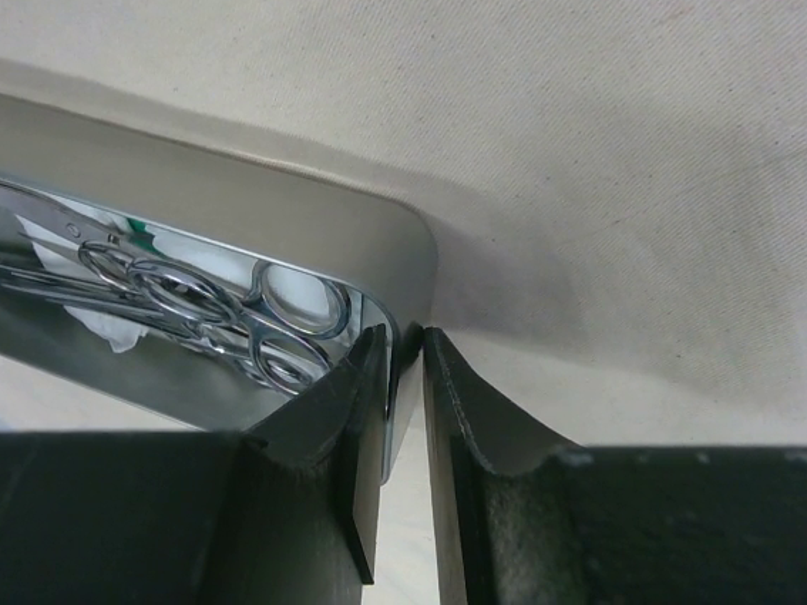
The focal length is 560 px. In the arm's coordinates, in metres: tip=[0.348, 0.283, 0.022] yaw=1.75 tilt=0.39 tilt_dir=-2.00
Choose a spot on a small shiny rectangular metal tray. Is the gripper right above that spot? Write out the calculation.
Small shiny rectangular metal tray: at (205, 205)
Going straight down, the gripper lands at: (403, 339)
Gap right in the picture ≈ -0.045 m
Gap up in the picture ≈ 0.039 m
Picture right, in the arm's axes = (cos(yaw), sin(yaw)) = (cos(1.75), sin(1.75)) = (-0.178, 0.984)
Picture up, in the arm's axes = (-sin(yaw), cos(yaw)) = (-0.984, -0.178)
Move = gap right * picture right + gap up * picture up = -0.045 * (-0.178, 0.984) + 0.039 * (-0.984, -0.178) = (-0.030, -0.051) m
Target = tip + move = (0.348, 0.283) + (-0.030, -0.051) = (0.318, 0.232) m
Length of the move = sqrt((-0.030)^2 + (-0.051)^2) = 0.059 m
Lined up (within 0.02 m)? 0.059 >= 0.02, so no
